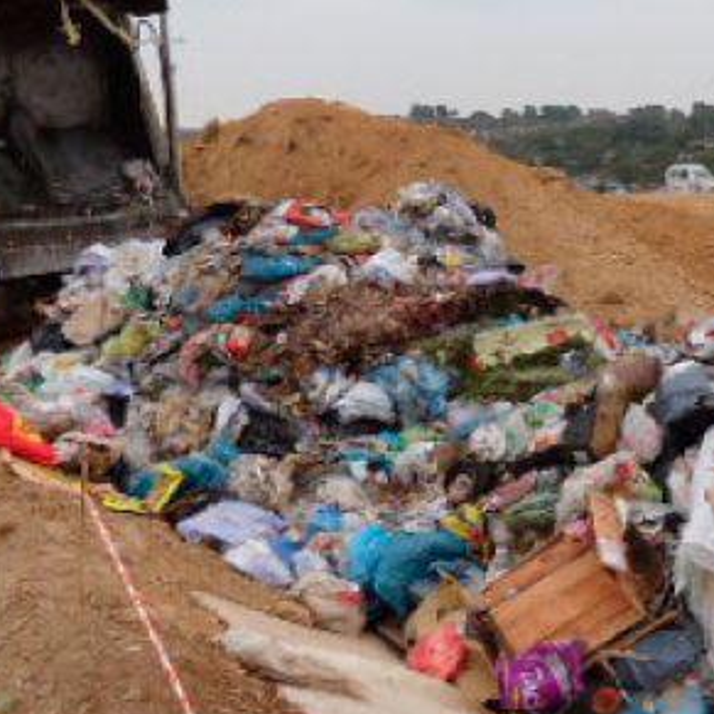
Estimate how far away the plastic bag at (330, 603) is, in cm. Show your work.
Edges: (293, 586), (366, 620)
Actual size ≈ 32.3 cm
Apparent size = sqrt((366 - 293)^2 + (620 - 586)^2) = 81 px
Focal length ≈ 1240 px
Distance from the camera = focal length * actual size / apparent size = 1240 * 32.3 / 81 = 494.5 cm
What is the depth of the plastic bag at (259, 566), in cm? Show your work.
Edges: (224, 550), (293, 583)
Actual size ≈ 32.6 cm
Apparent size = sqrt((293 - 224)^2 + (583 - 550)^2) = 76 px
Distance from the camera = focal length * actual size / apparent size = 1240 * 32.6 / 76 = 531.9 cm
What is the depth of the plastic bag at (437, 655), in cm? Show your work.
Edges: (453, 621), (430, 678)
Actual size ≈ 22.5 cm
Apparent size = sqrt((453 - 430)^2 + (678 - 621)^2) = 61 px
Distance from the camera = focal length * actual size / apparent size = 1240 * 22.5 / 61 = 457.4 cm
